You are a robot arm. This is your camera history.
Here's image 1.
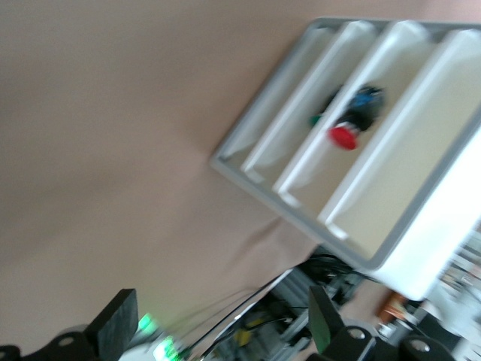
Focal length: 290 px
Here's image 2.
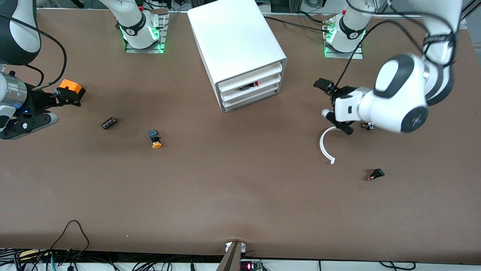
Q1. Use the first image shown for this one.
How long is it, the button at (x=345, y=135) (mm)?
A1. 38 millimeters

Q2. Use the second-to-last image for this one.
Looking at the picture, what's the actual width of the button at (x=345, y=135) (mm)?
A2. 25 millimeters

